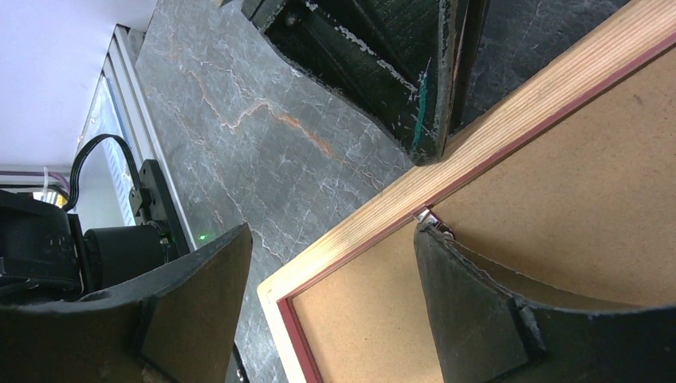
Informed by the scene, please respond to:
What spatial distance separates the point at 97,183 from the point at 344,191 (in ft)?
1.474

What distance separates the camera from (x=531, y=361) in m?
0.062

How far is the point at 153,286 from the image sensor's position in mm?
80

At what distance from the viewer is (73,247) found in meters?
0.260

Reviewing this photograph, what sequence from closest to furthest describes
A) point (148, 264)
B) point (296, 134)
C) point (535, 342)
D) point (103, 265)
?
point (535, 342), point (296, 134), point (103, 265), point (148, 264)

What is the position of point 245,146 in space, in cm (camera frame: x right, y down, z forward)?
(-6.9, -3.5, 25.9)

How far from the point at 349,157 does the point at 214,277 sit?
0.366 ft

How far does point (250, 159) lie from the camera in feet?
0.838

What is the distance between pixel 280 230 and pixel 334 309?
70 mm

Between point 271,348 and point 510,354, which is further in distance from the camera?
point 271,348

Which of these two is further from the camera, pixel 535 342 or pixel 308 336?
pixel 308 336

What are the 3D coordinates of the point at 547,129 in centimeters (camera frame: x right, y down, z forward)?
(7.5, -2.2, 12.2)

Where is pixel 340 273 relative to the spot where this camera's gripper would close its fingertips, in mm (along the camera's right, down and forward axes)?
(4, 26, 36)

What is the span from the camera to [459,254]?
0.105 metres

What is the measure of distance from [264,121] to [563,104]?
0.183 meters

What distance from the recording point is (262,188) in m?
0.246

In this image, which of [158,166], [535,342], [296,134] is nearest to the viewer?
[535,342]

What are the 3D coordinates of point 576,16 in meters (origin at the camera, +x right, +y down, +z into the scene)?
(0.088, -0.064, 0.125)

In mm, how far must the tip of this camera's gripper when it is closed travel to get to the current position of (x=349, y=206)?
47

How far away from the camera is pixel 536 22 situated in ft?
0.436

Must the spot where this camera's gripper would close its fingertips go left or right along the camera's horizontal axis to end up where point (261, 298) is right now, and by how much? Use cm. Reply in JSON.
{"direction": "left", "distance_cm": 4.5}

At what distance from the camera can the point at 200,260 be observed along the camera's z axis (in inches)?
3.94

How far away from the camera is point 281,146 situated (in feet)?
0.761

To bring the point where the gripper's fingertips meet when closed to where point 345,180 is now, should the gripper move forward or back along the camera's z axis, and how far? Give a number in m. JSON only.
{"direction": "forward", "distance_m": 0.047}

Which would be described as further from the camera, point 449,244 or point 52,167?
point 52,167

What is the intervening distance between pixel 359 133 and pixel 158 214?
0.795 ft

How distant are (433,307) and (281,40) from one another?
0.106 m
